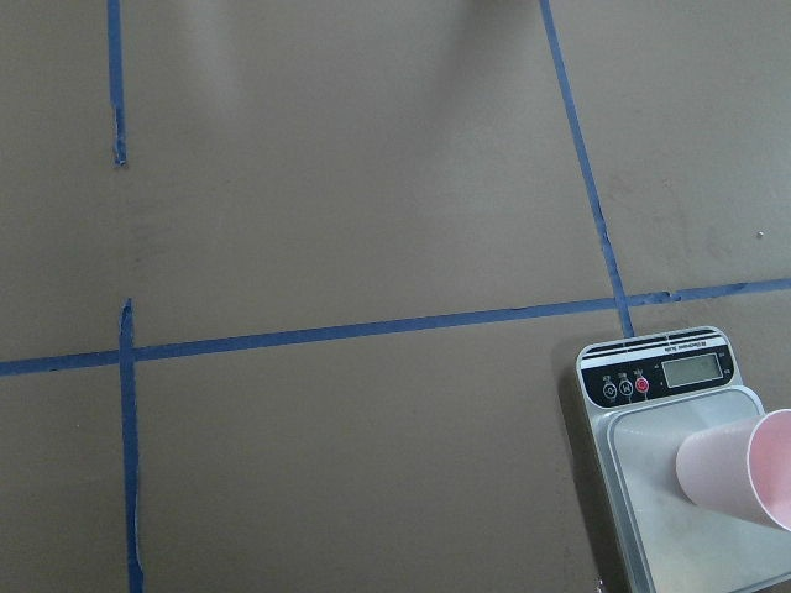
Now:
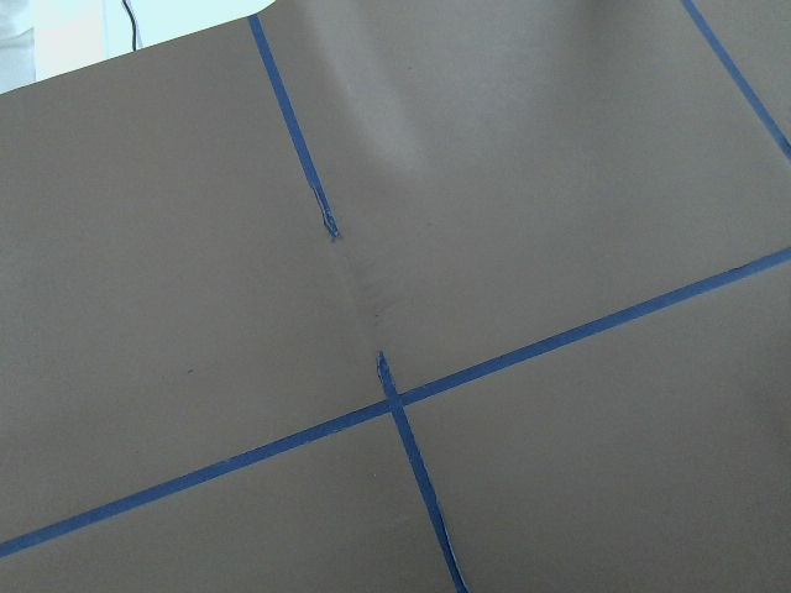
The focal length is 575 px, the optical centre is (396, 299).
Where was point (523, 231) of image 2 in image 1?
[321, 217]
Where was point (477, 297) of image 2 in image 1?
[252, 269]
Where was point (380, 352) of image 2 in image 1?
[128, 299]
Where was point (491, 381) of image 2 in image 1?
[237, 357]
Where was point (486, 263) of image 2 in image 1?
[273, 238]
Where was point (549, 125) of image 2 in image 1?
[383, 120]
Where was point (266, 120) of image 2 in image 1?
[86, 21]
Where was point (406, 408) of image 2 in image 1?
[136, 364]
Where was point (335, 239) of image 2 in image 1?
[119, 167]
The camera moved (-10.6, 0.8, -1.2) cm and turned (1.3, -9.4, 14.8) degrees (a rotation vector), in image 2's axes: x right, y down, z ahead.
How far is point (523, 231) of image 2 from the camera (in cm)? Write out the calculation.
In image 1: (321, 217)
Lens distortion: small
With the camera's turn undone = (321, 217) rotated by (-1.3, 9.4, -14.8) degrees = (398, 240)
Parallax in x = 398 - 523 = -125 px
Pixels from centre = 398 - 396 = 2 px
Depth = (focal length * move right - pixels from centre * move ahead) / parallax = (575 * (-10.6) - 2 * (-1.2)) / (-125) = (-6095 - (-2.4)) / (-125) = -6092.6 / (-125) = 48.7 cm
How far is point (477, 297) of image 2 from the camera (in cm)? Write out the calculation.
In image 1: (252, 269)
Lens distortion: small
With the camera's turn undone = (252, 269) rotated by (-1.3, 9.4, -14.8) degrees = (347, 307)
Parallax in x = 347 - 477 = -130 px
Pixels from centre = 347 - 396 = -49 px
Depth = (focal length * move right - pixels from centre * move ahead) / parallax = (575 * (-10.6) - (-49) * (-1.2)) / (-130) = (-6095 - 58.8) / (-130) = -6153.8 / (-130) = 47.3 cm
